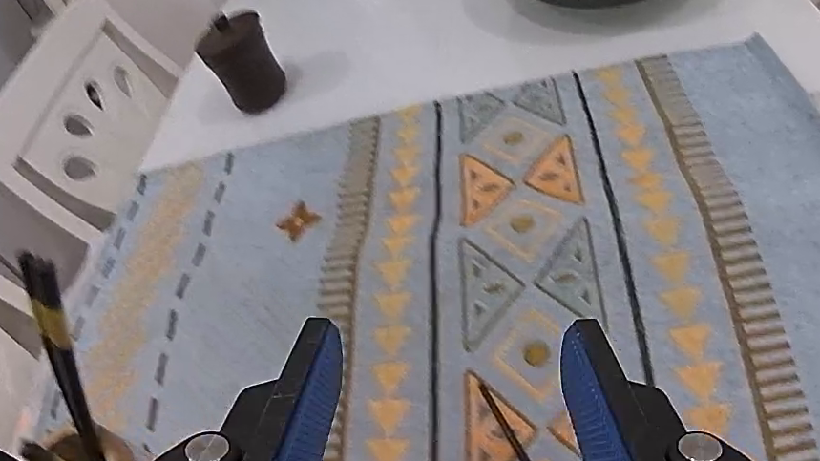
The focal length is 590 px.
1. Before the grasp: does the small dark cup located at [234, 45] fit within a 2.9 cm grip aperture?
No.
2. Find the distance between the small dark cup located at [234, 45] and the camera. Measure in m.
The small dark cup located at [234, 45] sits about 0.574 m away.
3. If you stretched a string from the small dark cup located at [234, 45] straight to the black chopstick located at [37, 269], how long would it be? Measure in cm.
My estimate is 41.1 cm.
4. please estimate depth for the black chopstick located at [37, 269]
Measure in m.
About 0.207 m from the camera.
